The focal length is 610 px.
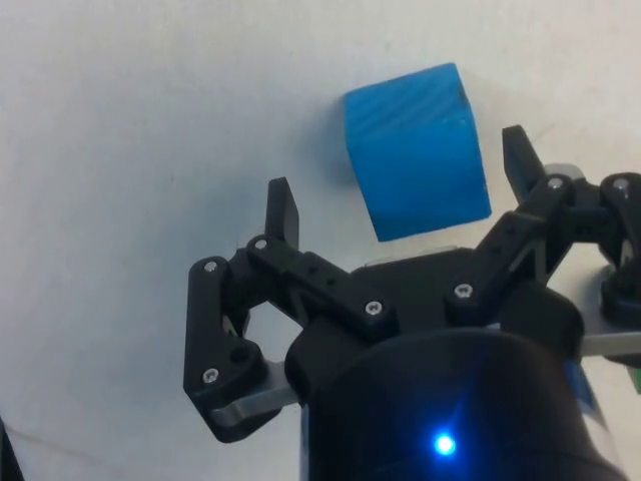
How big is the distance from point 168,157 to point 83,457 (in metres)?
0.280

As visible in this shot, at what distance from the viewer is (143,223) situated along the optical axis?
32.7cm

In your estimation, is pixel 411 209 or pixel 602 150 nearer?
pixel 411 209

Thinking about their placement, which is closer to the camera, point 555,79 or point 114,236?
point 555,79

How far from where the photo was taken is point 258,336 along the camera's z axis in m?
0.375

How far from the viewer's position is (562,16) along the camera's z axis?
0.252m

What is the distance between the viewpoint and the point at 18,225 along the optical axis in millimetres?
332

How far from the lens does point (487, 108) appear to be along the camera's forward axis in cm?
27.7

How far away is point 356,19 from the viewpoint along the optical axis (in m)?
0.256

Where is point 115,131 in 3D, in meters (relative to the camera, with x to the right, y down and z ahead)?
(-0.099, -0.057, 0.294)

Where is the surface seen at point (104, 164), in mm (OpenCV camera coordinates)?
(-109, -43, 305)

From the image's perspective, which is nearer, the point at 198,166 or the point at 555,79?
the point at 555,79

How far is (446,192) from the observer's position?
24.4 cm

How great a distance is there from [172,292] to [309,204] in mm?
103

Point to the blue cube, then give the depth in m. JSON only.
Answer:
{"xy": [414, 149], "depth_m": 0.233}

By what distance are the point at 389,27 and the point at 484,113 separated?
0.194ft

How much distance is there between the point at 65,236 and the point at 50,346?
93mm

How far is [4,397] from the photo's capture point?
423 mm
